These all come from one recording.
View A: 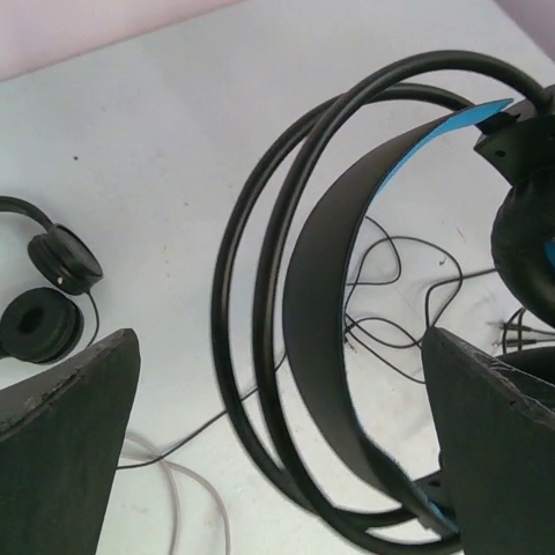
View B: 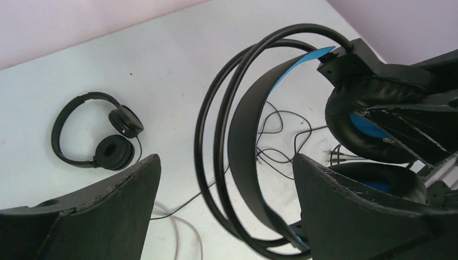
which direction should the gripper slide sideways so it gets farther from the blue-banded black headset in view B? Right
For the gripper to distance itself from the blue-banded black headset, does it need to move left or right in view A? Right
